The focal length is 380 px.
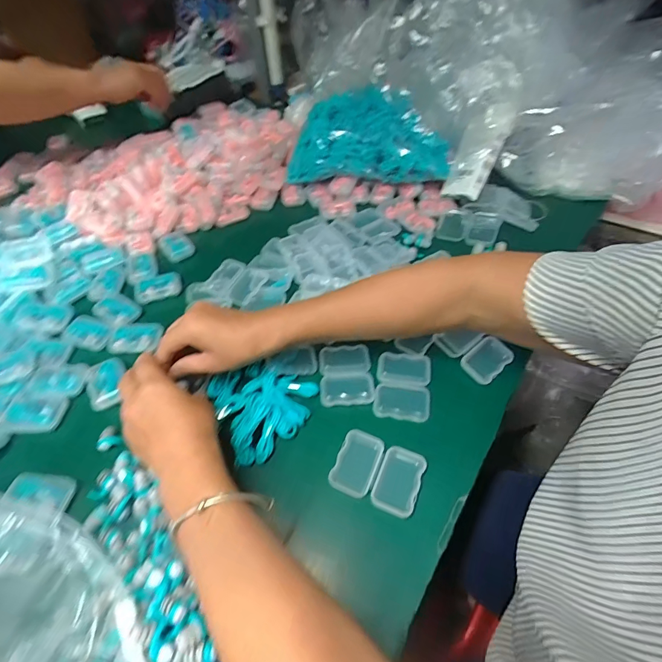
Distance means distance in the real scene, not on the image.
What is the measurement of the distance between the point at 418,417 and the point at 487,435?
0.219 ft

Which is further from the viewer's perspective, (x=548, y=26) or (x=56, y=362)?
(x=548, y=26)

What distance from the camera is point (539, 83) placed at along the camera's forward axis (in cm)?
56.8

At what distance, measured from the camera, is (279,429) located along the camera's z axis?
1.201ft

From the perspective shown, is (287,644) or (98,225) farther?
(98,225)

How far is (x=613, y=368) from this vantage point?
281mm

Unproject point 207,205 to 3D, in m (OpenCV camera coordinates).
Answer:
(-0.195, -0.199, 0.603)

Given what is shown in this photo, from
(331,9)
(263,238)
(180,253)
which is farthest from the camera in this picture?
(331,9)

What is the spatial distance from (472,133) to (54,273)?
606mm

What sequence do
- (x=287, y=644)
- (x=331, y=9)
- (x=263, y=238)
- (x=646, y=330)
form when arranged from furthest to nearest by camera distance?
(x=331, y=9) > (x=263, y=238) > (x=646, y=330) > (x=287, y=644)

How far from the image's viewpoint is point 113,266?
0.534 meters

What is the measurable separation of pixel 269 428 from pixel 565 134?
0.565 m

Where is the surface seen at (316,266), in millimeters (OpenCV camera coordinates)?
(-19, -88, 519)

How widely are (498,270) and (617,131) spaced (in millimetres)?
386

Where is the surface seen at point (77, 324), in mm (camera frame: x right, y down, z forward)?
(-306, -8, 461)

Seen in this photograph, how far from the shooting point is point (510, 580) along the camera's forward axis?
0.480 metres

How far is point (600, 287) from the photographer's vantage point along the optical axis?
0.830 feet

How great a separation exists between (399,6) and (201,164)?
1.306 ft

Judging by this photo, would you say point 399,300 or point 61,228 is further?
point 61,228

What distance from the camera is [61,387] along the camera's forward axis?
40.7 centimetres

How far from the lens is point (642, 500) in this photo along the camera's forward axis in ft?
0.777

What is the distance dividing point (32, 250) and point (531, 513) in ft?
2.177

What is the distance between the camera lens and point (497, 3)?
1.755ft
